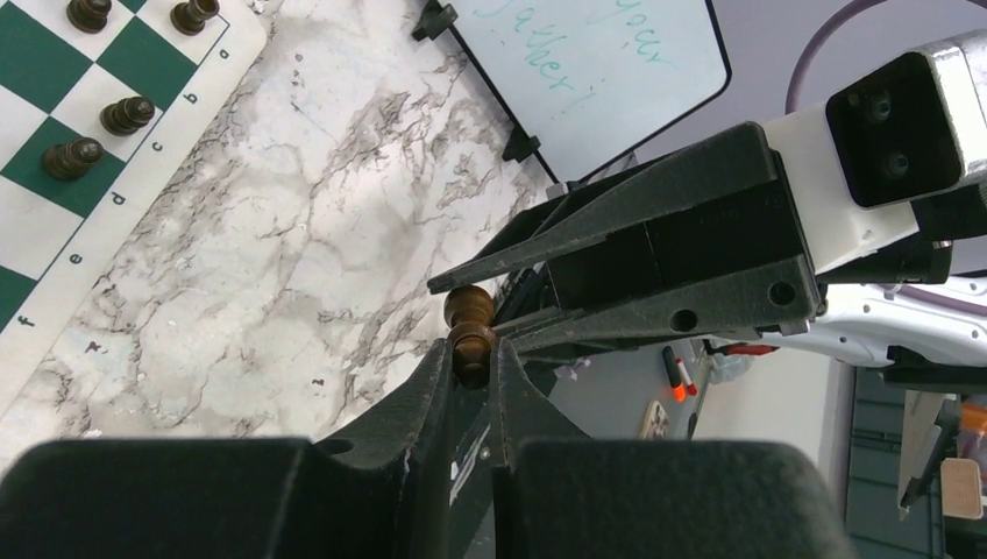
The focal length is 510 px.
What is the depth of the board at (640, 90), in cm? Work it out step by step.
Physical size ≈ 23.8 cm
Edge pixels: (495, 90), (722, 90)
Size in pixels = 722 − 495 = 227 px
Depth = focal length × physical size ÷ size in pixels = 510 × 23.8 ÷ 227 = 53.5 cm
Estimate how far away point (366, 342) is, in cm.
39.9
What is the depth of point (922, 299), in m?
0.344
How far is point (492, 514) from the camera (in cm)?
51.2
